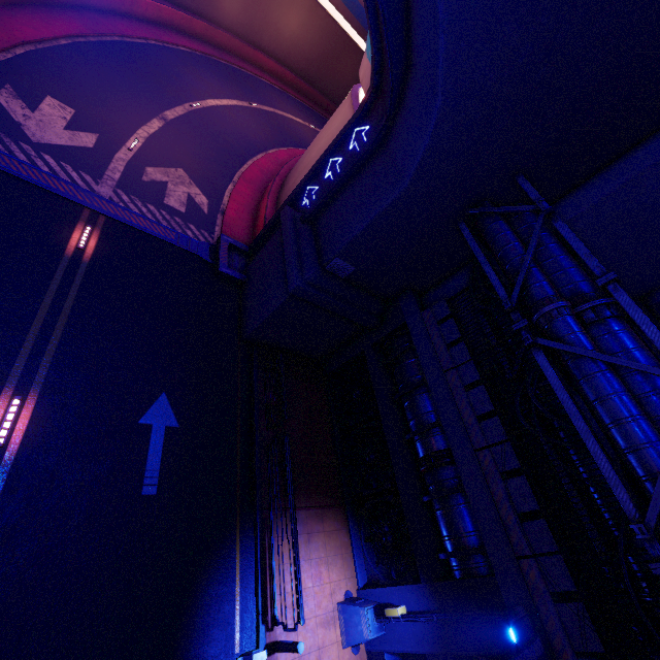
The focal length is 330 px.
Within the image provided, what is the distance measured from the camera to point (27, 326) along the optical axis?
8.87 m

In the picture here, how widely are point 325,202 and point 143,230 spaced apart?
24.0 ft

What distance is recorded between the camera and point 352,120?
1227 centimetres

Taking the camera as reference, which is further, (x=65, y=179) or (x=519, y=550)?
(x=65, y=179)

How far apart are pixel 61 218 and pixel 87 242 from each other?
1.11 meters

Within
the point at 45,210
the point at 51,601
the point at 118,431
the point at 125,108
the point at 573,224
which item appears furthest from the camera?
the point at 125,108

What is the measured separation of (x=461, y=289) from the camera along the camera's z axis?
40.5 feet

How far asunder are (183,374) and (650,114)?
15429 millimetres

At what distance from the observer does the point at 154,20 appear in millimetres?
23125

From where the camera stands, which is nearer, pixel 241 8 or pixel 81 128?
pixel 81 128

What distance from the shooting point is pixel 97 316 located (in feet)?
33.6

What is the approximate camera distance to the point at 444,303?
11.8 m

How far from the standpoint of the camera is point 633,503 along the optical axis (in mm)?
5957

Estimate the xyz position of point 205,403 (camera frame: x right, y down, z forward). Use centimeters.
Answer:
(-419, 249, 1112)

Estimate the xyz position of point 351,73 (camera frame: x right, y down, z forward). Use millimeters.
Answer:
(2647, -32082, 41312)

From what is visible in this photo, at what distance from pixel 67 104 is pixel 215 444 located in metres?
15.6

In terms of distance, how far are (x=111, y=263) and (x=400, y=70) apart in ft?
36.2

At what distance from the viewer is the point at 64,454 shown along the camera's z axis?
26.3 feet

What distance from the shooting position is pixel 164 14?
23500mm

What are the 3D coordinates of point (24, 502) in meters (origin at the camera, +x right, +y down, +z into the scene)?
(-6.62, 3.74, 7.14)

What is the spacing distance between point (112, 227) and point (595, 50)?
1504 centimetres

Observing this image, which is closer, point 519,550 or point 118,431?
point 519,550

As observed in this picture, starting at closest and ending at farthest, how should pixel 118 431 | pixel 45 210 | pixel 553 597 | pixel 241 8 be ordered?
pixel 553 597, pixel 118 431, pixel 45 210, pixel 241 8
